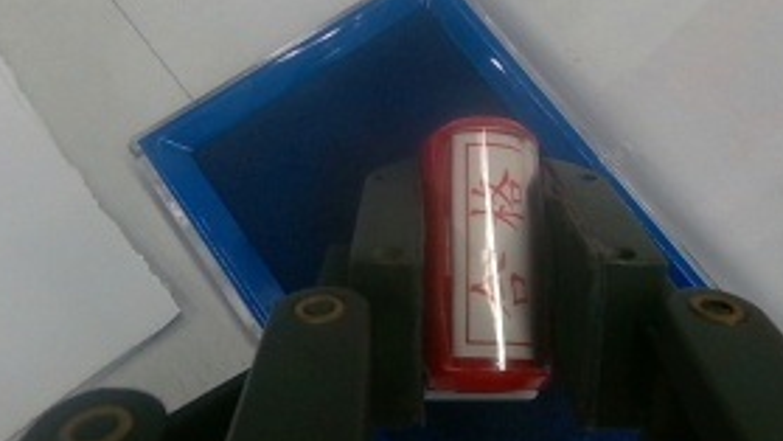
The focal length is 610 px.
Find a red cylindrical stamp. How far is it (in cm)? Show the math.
Location: (478, 158)
Endpoints: (476, 118), (486, 391)
Apparent size = √((486 - 476)² + (391 - 118)²) = 273 px
Actual size ≈ 4.1 cm
Depth = focal length × actual size / apparent size = 610 × 4.1 / 273 = 9.2 cm
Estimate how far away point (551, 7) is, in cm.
16.9
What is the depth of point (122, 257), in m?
0.139
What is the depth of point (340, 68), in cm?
14.3
